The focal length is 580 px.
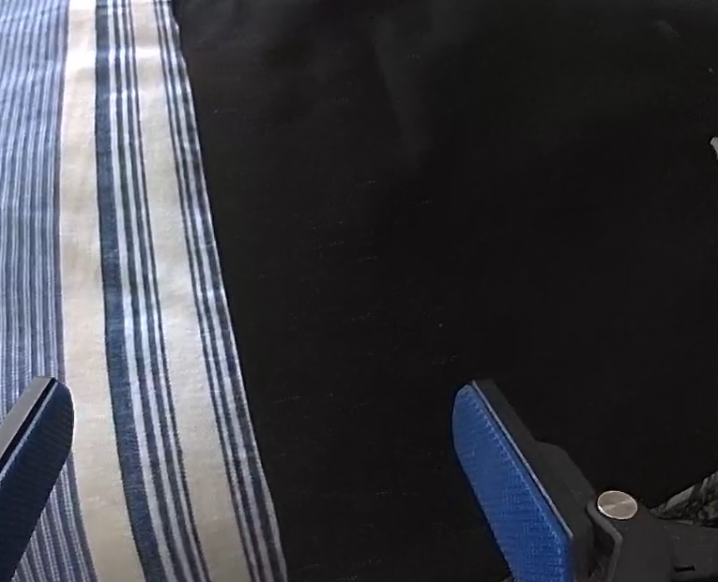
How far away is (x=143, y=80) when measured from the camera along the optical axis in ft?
0.75

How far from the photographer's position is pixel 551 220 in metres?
0.17

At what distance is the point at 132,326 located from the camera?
0.18 meters

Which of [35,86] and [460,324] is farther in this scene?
[35,86]

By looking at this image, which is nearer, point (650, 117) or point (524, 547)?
point (524, 547)

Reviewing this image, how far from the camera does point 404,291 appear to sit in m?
0.16

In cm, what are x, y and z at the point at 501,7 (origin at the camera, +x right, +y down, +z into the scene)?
(5.9, -10.8, 20.2)

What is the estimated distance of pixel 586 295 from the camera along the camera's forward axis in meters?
0.16

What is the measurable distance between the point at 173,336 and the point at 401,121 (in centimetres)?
10.0

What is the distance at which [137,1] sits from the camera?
10.10 inches

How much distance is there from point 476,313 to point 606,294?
44 mm

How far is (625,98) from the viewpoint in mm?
192

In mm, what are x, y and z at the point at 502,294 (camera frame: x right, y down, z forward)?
(41, 2, 162)

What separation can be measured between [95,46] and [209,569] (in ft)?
0.76

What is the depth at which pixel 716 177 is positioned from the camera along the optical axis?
0.19m

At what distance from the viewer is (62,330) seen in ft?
0.56

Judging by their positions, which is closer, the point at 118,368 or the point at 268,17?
the point at 118,368

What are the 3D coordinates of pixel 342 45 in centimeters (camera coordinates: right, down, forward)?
(-0.4, -8.6, 19.1)

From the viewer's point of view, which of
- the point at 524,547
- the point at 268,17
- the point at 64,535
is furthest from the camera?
the point at 268,17

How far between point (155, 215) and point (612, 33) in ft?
0.64

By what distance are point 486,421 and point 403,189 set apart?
85 mm

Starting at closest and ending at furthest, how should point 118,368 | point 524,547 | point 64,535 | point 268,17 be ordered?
point 524,547, point 64,535, point 118,368, point 268,17

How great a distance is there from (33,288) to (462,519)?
155 millimetres
